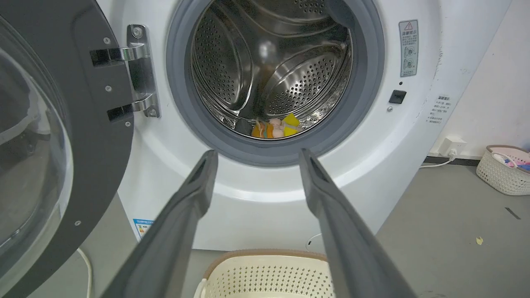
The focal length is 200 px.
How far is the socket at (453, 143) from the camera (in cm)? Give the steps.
Real size ~ 10.7 cm
Opposite edges: (446, 156), (457, 137)
Apparent size = sqrt((457 - 446)**2 + (156 - 137)**2) = 22 px
Distance from the camera = focal length * real size / apparent size = 200 * 10.7 / 22 = 97.3 cm
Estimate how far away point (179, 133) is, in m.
0.37
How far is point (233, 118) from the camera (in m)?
0.45
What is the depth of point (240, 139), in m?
0.46
